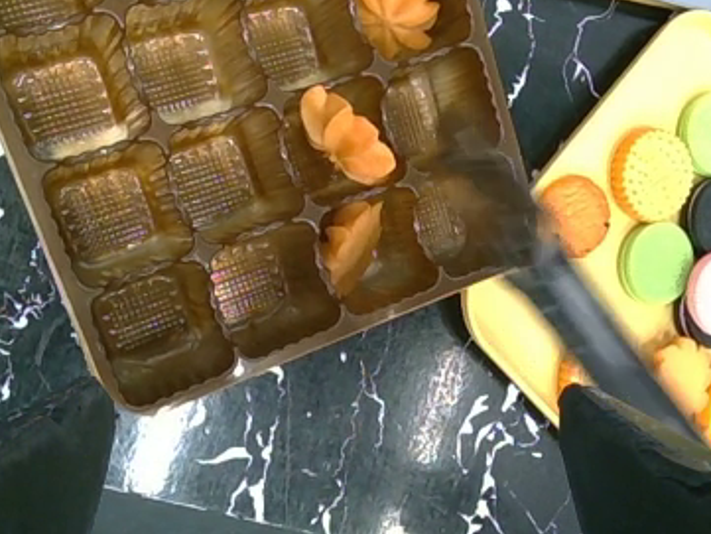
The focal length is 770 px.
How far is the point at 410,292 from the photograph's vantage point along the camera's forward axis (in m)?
0.299

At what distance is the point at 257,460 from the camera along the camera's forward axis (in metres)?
0.333

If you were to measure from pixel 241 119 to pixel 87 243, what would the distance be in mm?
75

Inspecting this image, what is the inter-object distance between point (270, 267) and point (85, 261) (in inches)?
2.76

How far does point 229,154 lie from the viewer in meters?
0.302

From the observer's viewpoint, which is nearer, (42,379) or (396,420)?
(42,379)

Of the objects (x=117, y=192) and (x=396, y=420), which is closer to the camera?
(x=117, y=192)

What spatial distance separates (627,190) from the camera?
0.387m

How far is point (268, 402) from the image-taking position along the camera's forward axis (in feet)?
1.098

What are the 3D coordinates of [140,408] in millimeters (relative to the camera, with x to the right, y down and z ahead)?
(-72, 48, 255)

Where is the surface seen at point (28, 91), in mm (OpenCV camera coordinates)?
(-120, -64, 283)

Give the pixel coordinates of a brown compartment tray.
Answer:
[52, 150]

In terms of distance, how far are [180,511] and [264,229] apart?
5.44 inches

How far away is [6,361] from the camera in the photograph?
11.57 inches

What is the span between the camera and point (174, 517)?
1.106 feet

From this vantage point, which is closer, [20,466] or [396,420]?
[20,466]

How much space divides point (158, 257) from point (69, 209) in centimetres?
3.7

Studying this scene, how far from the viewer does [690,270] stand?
0.407m
